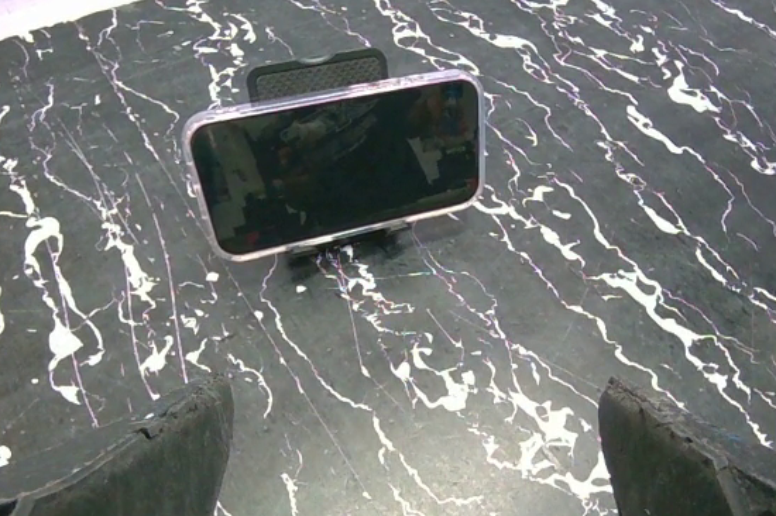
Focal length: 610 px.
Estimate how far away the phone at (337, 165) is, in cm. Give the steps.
Physical size ≈ 15.0 cm
Endpoints: (193, 191), (481, 141)
Size in the image = √((481 − 193)² + (191 − 141)²) = 292 px
Distance = focal length × physical size / size in the image = 610 × 15.0 / 292 = 31.3 cm
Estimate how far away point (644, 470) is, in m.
0.12
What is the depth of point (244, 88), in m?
0.41
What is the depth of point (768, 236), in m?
0.39
